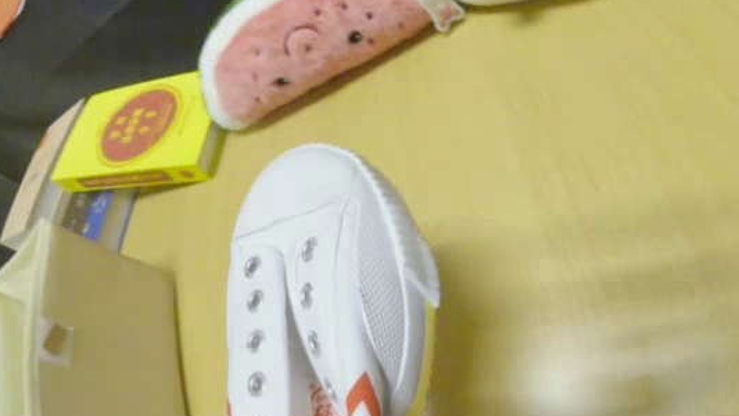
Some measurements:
<question>the depth at the surface at (215, 404)? In metres, please. Roughly is fine. Return JSON.</question>
<answer>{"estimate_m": 0.35}</answer>
<question>What's the camera depth reading for the watermelon plush near (314, 31)? In metres, please. Roughly is fine. Return JSON.</question>
<answer>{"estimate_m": 0.41}</answer>
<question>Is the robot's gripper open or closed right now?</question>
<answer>I can't tell, because no gripper fingers are clearly visible in the photo.</answer>
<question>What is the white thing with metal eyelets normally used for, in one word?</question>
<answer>Walking</answer>
<question>Is the spot near (674, 183) nearer than 0.15 m to the camera or not? Return JSON.</question>
<answer>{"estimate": false}</answer>
<question>distance from camera to the small yellow box near (143, 133)? In metres, please. Roughly is fine. Return JSON.</question>
<answer>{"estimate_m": 0.54}</answer>
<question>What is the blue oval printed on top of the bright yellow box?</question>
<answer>The oval is red, not blue.</answer>
